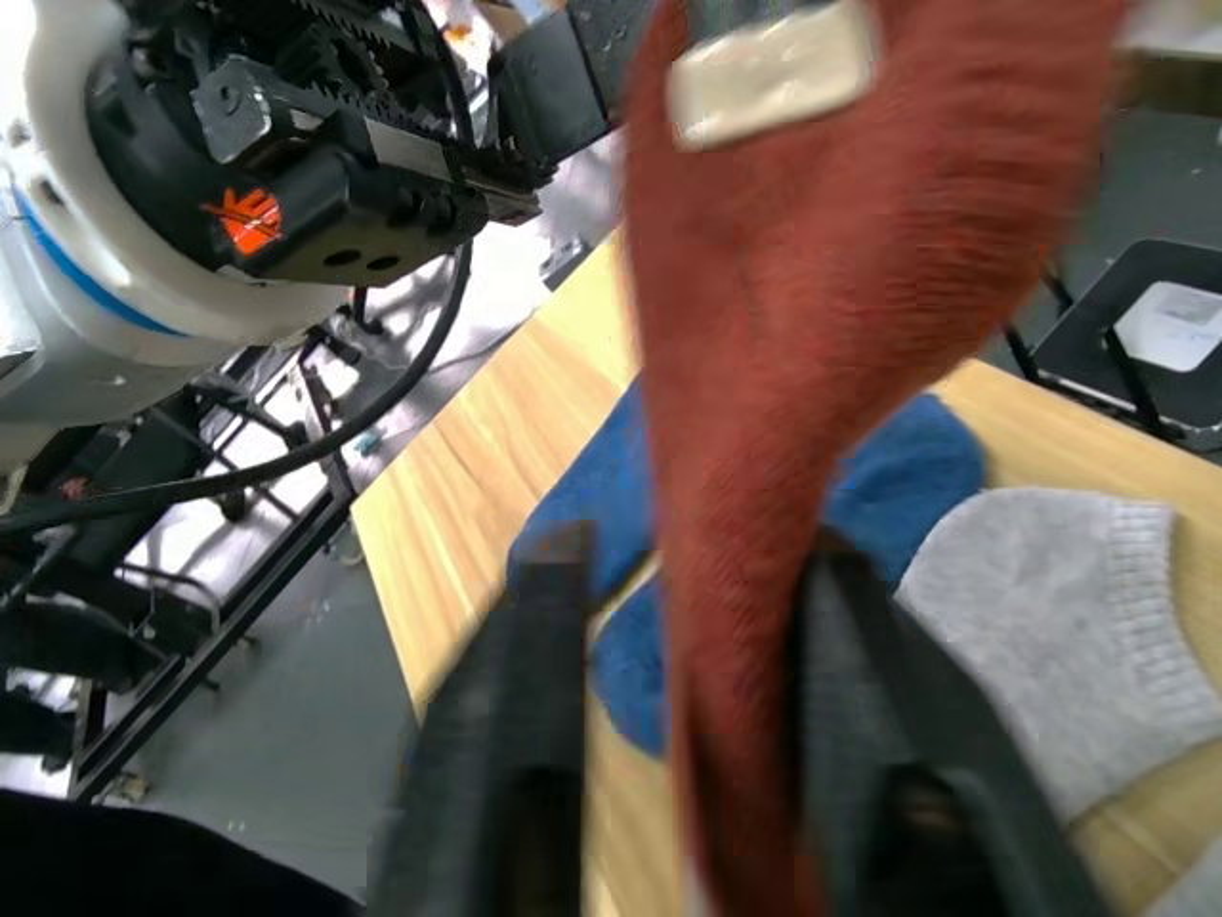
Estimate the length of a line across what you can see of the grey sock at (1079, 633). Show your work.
Actual size ≈ 9.2 cm
Edge pixels: (998, 490), (1154, 766)
Apparent size = √((1154 − 998)² + (766 − 490)²) = 317 px
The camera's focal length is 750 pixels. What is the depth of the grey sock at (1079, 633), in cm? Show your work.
Distance from the camera = focal length × actual size / apparent size = 750 × 9.2 / 317 = 21.8 cm
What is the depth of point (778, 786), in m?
0.08
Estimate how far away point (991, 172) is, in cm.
6.3
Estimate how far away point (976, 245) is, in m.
0.06
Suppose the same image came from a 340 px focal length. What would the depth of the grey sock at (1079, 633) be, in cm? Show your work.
Distance from the camera = focal length × actual size / apparent size = 340 × 9.2 / 317 = 9.9 cm
